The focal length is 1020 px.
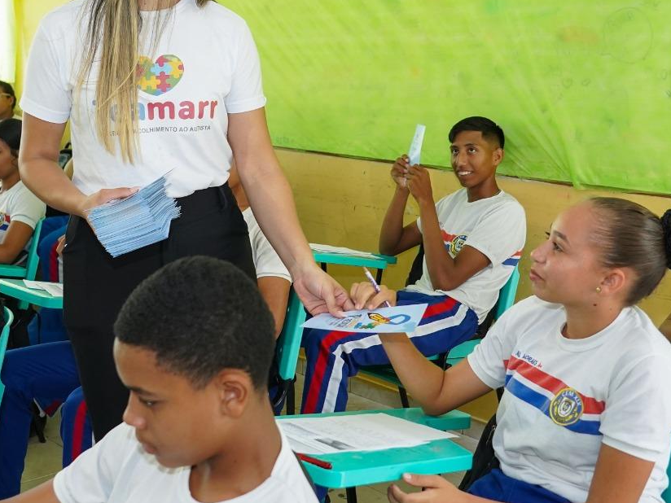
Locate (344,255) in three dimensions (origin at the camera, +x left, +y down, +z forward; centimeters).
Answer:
(-3, 1, 343)

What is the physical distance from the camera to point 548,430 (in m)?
1.68

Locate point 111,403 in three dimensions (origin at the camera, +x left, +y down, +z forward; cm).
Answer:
(39, 26, 177)

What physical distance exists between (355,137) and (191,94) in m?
2.50

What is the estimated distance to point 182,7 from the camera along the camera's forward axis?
5.92 feet

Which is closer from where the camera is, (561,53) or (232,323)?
(232,323)

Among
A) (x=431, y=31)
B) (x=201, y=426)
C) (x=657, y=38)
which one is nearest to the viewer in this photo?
(x=201, y=426)

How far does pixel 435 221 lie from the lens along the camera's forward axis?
3440 mm

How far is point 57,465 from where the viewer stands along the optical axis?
3357mm

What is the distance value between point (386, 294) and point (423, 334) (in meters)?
1.53

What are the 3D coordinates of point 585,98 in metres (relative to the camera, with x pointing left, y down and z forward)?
(-0.82, -0.50, 3.38)

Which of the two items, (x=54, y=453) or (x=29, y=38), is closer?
(x=54, y=453)

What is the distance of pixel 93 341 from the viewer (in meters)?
1.78

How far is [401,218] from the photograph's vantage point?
12.5 feet

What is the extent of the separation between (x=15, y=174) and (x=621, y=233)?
2.87 meters

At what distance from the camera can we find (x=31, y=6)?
21.7ft

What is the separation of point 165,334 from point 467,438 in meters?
2.87

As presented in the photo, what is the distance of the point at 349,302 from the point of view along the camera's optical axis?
1745 mm

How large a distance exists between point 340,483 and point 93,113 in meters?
0.80

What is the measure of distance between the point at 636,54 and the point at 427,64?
897 mm

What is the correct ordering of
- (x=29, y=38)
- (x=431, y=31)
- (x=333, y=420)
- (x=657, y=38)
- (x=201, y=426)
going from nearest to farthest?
(x=201, y=426), (x=333, y=420), (x=657, y=38), (x=431, y=31), (x=29, y=38)

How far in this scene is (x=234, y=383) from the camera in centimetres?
107

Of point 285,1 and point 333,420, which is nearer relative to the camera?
point 333,420
